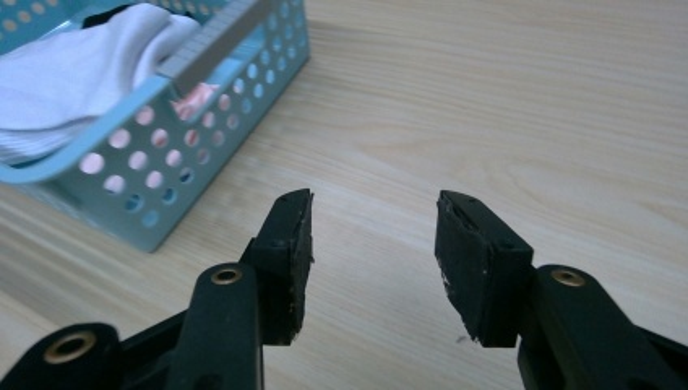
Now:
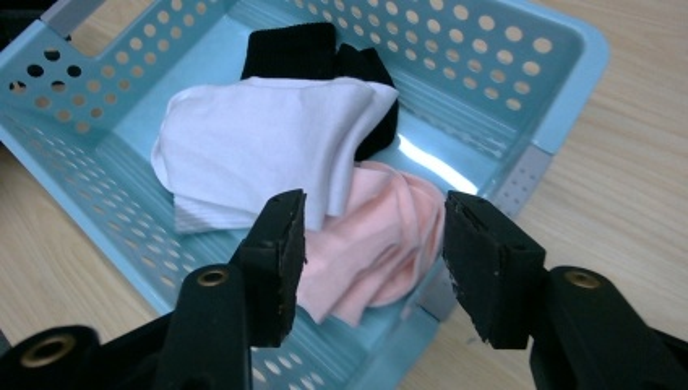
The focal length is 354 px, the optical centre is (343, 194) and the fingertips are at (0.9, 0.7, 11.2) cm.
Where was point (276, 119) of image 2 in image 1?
[87, 46]
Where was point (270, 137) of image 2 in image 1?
[79, 59]
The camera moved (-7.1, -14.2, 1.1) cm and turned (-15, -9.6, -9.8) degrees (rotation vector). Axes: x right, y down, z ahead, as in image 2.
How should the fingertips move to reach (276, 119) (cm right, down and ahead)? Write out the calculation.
In image 1: (87, 46)
Lens distortion: small
Corrected for the turn = (87, 46) rotated by (15, 9.6, 9.8) degrees = (172, -98)
Disparity in y = -98 − 119 = -217 px
Pixels from centre = -98 − 194 = -292 px
Depth = (focal length × move down − pixels from centre × move ahead) ÷ disparity = (354 × (-14.2) − (-292) × 1.1) ÷ (-217) = (-5026.8 − (-321.2)) ÷ (-217) = -4705.6 ÷ (-217) = 21.7 cm
Right of the camera = (x − centre x) × depth ÷ focal length = (276 − 343) × 21.7 ÷ 354 = -4.1 cm
Down from the camera = (y − centre y) × depth ÷ focal length = (119 − 194) × 21.7 ÷ 354 = -4.6 cm
Offset = (right, down, depth) − fingertips = (-4.1, -4.6, 21.7) − (0.9, 0.7, 11.2) = (-5.0, -5.3, 10.5) cm
Between the fingers? no
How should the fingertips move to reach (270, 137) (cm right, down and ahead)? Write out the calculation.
In image 1: (79, 59)
Lens distortion: small
Corrected for the turn = (79, 59) rotated by (15, 9.6, 9.8) degrees = (164, -83)
Disparity in y = -83 − 137 = -220 px
Pixels from centre = -83 − 194 = -277 px
Depth = (focal length × move down − pixels from centre × move ahead) ÷ disparity = (354 × (-14.2) − (-277) × 1.1) ÷ (-220) = (-5026.8 − (-304.7)) ÷ (-220) = -4722.1 ÷ (-220) = 21.5 cm
Right of the camera = (x − centre x) × depth ÷ focal length = (270 − 343) × 21.5 ÷ 354 = -4.4 cm
Down from the camera = (y − centre y) × depth ÷ focal length = (137 − 194) × 21.5 ÷ 354 = -3.5 cm
Offset = (right, down, depth) − fingertips = (-4.4, -3.5, 21.5) − (0.9, 0.7, 11.2) = (-5.3, -4.2, 10.3) cm
Between the fingers? no
